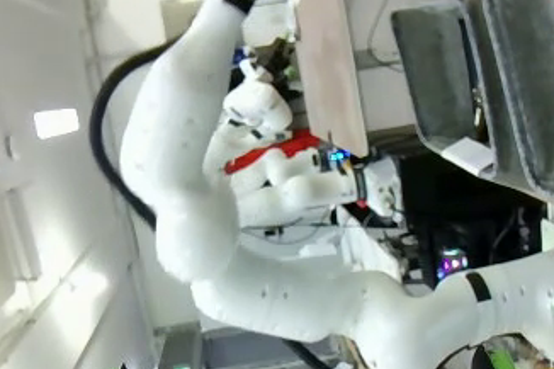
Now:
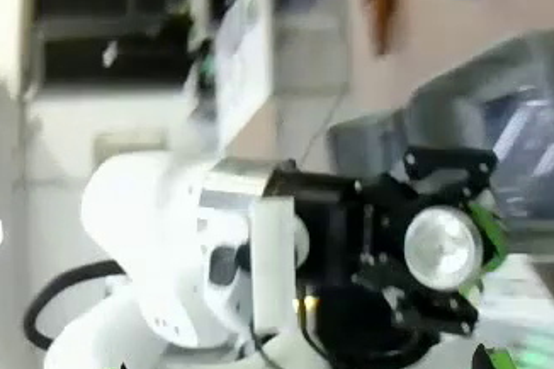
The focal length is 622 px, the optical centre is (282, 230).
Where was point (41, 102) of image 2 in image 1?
out of view
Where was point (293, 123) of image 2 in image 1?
out of view
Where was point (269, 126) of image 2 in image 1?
out of view
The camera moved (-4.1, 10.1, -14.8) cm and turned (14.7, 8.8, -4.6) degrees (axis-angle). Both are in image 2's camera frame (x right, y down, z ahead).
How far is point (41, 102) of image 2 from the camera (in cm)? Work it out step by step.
Match in image 1: out of view, so can't triangulate
Depth ≈ 608.2 cm
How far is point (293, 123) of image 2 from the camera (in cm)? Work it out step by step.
Match in image 1: out of view, so can't triangulate
Depth ≈ 222.2 cm
